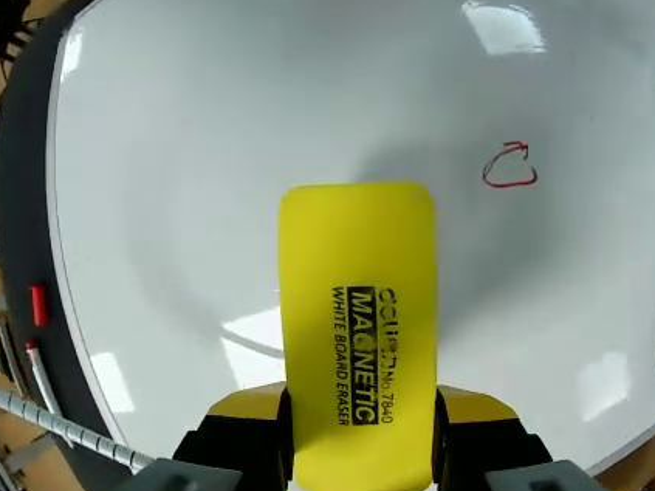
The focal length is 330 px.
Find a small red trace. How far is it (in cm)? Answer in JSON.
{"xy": [511, 147], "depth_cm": 17.7}
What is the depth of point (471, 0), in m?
0.175
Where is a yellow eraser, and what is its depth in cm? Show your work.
Pixel: (360, 240)
Edge pixels: (284, 341), (435, 338)
Size in the image = sqrt((435 - 284)^2 + (341 - 338)^2) = 151 px
True size ≈ 4.3 cm
Depth = focal length * true size / size in the image = 330 * 4.3 / 151 = 9.4 cm
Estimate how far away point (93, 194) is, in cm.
18.8
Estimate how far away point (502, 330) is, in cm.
18.0
